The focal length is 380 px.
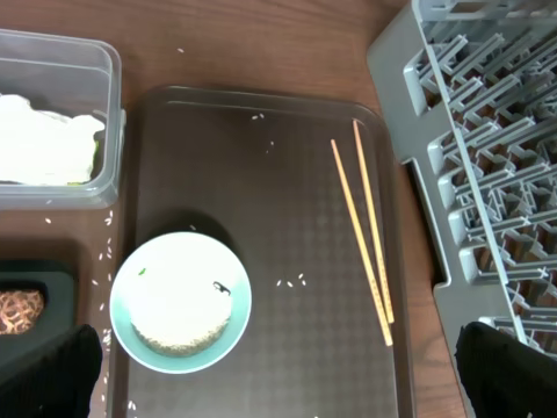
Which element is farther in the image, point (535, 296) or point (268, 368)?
point (535, 296)

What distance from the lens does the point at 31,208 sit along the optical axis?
1.169ft

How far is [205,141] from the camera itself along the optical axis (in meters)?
0.411

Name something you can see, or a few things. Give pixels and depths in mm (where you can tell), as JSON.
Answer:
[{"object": "clear plastic rectangular tub", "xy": [114, 116]}, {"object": "shallow black rectangular tray", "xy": [57, 289], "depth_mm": 343}]

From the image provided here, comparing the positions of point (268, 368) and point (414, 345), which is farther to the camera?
point (414, 345)

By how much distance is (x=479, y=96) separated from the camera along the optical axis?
46.8 centimetres

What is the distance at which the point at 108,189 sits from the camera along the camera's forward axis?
13.01 inches

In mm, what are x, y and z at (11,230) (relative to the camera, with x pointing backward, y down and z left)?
(-350, 20, 250)

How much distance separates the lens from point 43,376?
0.073 metres

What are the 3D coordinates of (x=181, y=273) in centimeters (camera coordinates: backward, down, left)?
(-36.7, 6.3, 9.4)

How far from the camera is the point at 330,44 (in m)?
0.483

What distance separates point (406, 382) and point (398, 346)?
37 mm

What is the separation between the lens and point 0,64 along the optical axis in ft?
1.060

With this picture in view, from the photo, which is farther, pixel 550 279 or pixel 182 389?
pixel 550 279

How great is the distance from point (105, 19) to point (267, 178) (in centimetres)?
25.5

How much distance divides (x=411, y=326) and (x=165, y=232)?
28.6 cm

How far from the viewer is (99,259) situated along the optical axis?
36.2 cm

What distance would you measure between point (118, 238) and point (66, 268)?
0.173 feet
